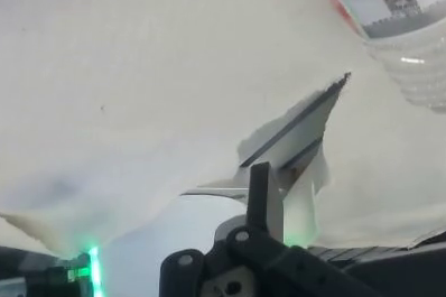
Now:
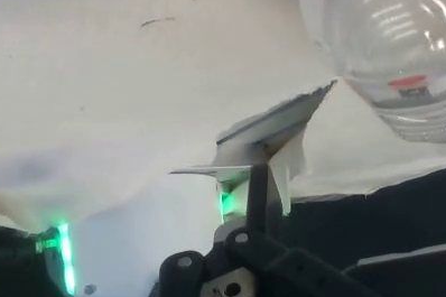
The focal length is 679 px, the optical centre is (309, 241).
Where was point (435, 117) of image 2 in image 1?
[434, 53]
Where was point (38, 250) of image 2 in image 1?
[70, 279]
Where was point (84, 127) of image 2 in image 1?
[107, 134]
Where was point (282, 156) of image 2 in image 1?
[307, 173]
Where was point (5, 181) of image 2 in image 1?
[36, 202]
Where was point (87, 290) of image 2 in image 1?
out of view
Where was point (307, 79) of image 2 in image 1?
[319, 70]
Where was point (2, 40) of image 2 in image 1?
[12, 7]
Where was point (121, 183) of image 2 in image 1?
[146, 199]
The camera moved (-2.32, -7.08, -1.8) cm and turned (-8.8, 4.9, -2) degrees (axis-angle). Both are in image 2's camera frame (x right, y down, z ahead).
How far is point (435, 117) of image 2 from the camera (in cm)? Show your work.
In image 1: (434, 53)
Lens distortion: small
Without the rotation = (434, 53) rotated by (8.8, -4.9, 2) degrees = (389, -58)
Parallax in y = -58 - 117 = -175 px
Pixels from centre = -58 - 241 = -299 px
Depth = (focal length * move down - pixels from centre * move ahead) / parallax = (679 * (-7.08) - (-299) * (-1.8)) / (-175) = (-4807.32 - 538.2) / (-175) = -5345.52 / (-175) = 30.5 cm
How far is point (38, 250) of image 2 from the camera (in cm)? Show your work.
In image 1: (70, 279)
Lens distortion: small
Without the rotation = (70, 279) rotated by (8.8, -4.9, 2) degrees = (2, 164)
Parallax in y = 164 - 250 = -86 px
Pixels from centre = 164 - 241 = -77 px
Depth = (focal length * move down - pixels from centre * move ahead) / parallax = (679 * (-7.08) - (-77) * (-1.8)) / (-86) = (-4807.32 - 138.6) / (-86) = -4945.92 / (-86) = 57.5 cm
